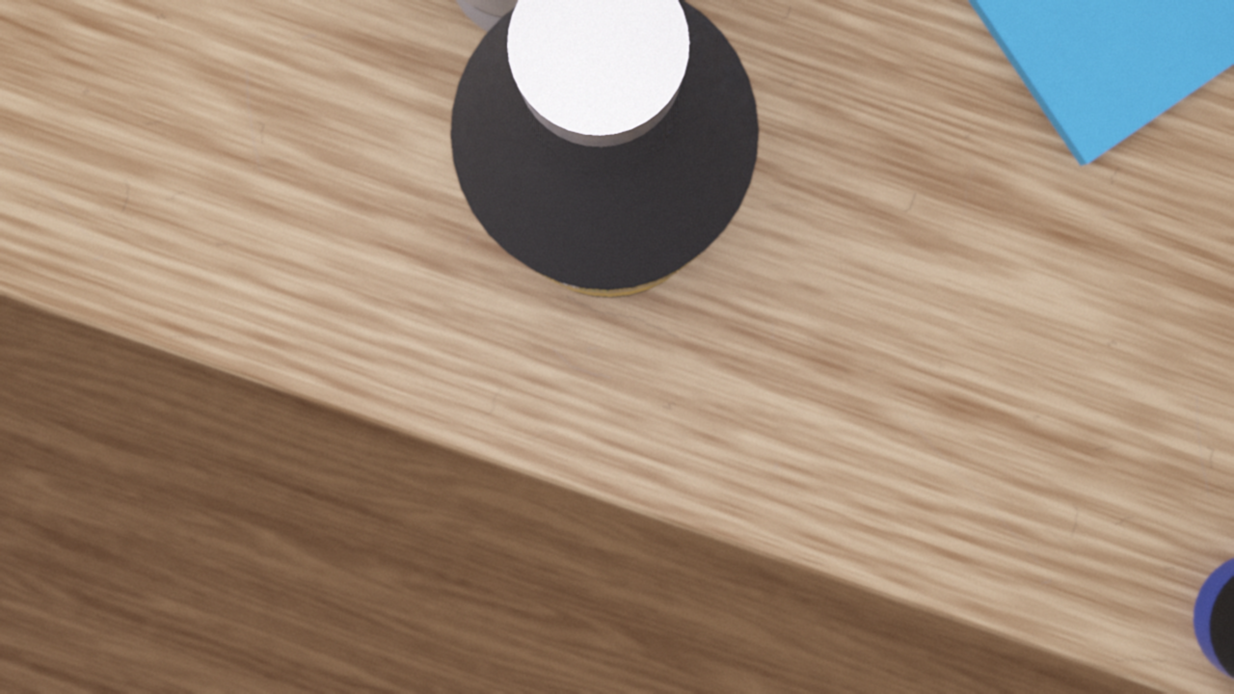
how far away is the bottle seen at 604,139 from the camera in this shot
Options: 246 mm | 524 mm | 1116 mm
246 mm
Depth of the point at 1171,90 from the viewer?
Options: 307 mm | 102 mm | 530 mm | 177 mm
530 mm
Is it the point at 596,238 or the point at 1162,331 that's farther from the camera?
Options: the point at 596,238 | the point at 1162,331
the point at 1162,331
